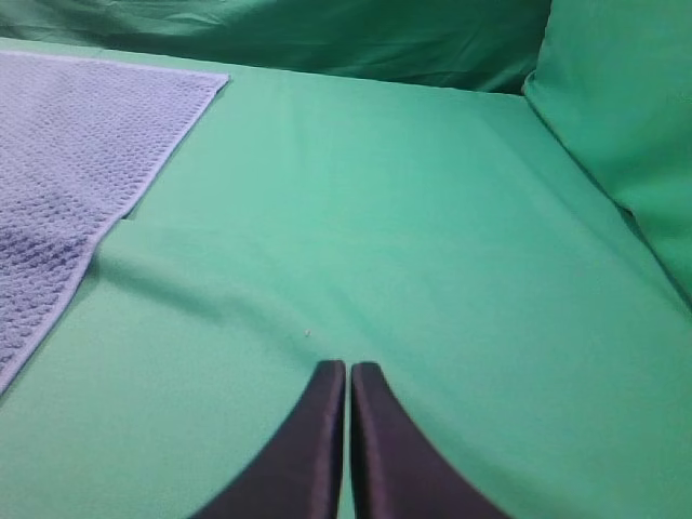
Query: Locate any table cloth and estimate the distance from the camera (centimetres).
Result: (185, 276), 33.9 centimetres
